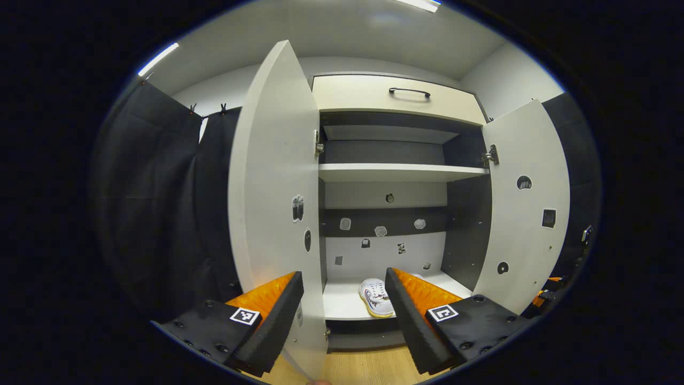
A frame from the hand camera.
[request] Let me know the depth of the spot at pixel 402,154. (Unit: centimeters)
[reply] 65.1cm.
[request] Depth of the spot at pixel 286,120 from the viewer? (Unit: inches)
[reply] 7.2in.
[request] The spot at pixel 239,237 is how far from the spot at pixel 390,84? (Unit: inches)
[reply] 22.2in.
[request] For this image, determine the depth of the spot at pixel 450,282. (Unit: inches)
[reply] 18.9in.
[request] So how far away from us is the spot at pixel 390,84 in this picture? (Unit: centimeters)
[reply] 40.5cm.
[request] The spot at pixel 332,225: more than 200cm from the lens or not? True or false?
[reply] False.
